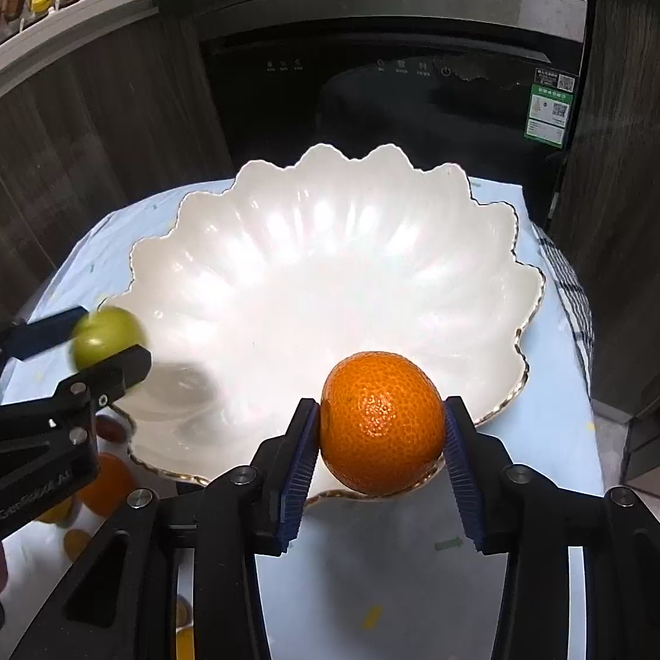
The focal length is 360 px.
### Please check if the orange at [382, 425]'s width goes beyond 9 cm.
nope

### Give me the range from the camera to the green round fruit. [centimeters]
13.2

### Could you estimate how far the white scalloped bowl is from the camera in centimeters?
29.1

